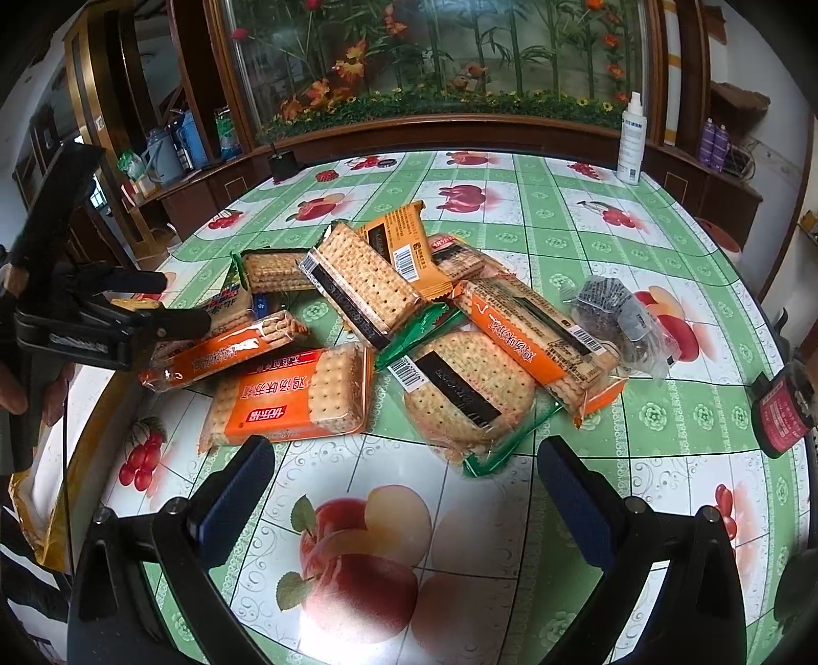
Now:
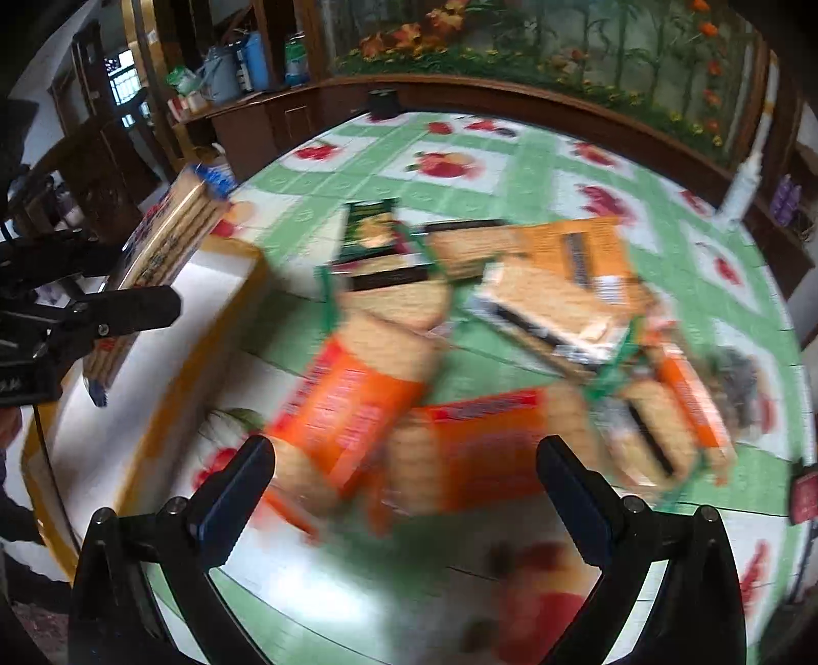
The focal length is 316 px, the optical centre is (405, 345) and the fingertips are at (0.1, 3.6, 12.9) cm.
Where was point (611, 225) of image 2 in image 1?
[411, 209]
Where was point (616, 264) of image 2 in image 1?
[410, 237]
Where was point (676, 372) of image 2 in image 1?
[483, 312]
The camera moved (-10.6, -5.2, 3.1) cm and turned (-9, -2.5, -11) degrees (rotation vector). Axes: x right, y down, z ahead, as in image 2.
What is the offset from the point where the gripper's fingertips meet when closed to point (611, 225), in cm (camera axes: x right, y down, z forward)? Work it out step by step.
Match in image 1: (411, 209)
Lens distortion: too large to triangulate
Estimated depth ≈ 17.1 cm
Right of the camera ≈ 14.1 cm
Down from the camera ≈ -8.3 cm
From the fingertips = (right, down, depth) - fingertips = (14.1, -8.3, 17.1) - (0.1, 3.6, 12.9) = (14.0, -11.9, 4.2) cm
Between the fingers? no
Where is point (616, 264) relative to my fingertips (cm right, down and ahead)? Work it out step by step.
Match in image 1: (410, 237)
Lens distortion: too large to triangulate
Estimated depth ≈ 16.4 cm
Right of the camera ≈ 13.5 cm
Down from the camera ≈ -5.2 cm
From the fingertips = (right, down, depth) - fingertips = (13.5, -5.2, 16.4) - (0.1, 3.6, 12.9) = (13.4, -8.8, 3.5) cm
Between the fingers? no
